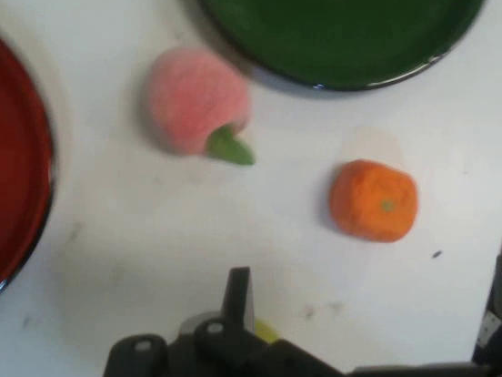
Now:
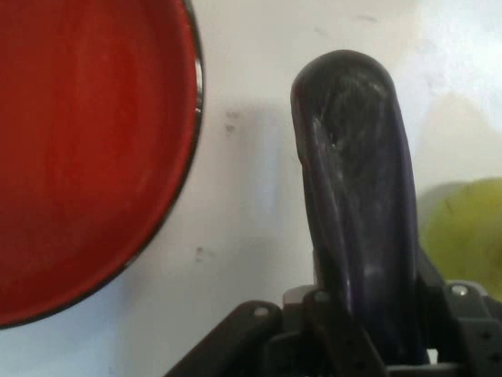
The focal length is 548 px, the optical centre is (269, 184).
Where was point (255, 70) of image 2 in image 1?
[102, 197]
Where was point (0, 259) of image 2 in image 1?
out of view
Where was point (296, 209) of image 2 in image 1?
[107, 308]
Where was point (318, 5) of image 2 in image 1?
[161, 162]
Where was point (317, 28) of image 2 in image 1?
[156, 178]
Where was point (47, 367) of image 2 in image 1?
out of view
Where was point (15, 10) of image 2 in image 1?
out of view
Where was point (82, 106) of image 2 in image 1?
out of view
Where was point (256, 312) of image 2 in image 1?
on the gripper
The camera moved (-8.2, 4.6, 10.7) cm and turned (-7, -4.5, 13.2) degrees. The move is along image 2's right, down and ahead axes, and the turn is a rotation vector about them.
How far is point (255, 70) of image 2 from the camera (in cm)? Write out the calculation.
Match in image 1: (102, 197)
Lens distortion: small
Without the rotation = (102, 197) rotated by (7, 4.5, -13.2) degrees = (147, 163)
Shift in x = 147 - 255 = -108 px
Pixels from centre = 147 - 269 = -122 px
Depth = (focal length · move right - pixels from centre · move ahead) / shift = (548 · (-8.2) - (-122) · 10.7) / (-108) = (-4493.6 - (-1305.4)) / (-108) = -3188.2 / (-108) = 29.5 cm
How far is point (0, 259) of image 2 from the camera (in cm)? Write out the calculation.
Match in image 1: out of view, so can't triangulate
Estimated depth ≈ 30.1 cm
